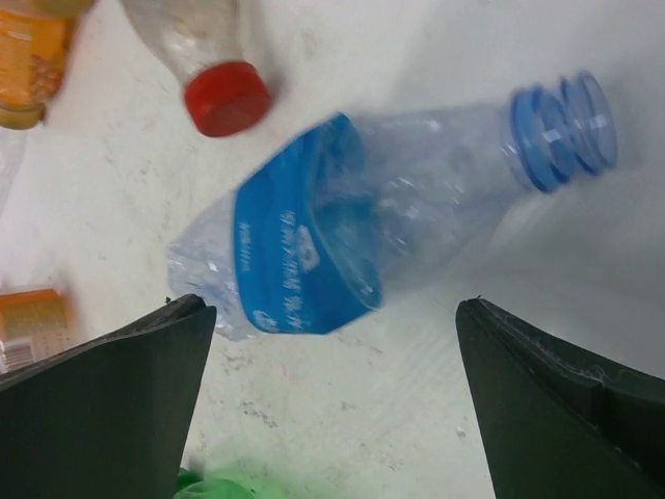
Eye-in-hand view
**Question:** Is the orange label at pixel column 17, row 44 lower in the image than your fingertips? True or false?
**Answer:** false

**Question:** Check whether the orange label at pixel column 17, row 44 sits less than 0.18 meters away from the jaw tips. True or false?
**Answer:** false

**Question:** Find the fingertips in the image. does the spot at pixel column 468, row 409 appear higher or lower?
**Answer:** lower

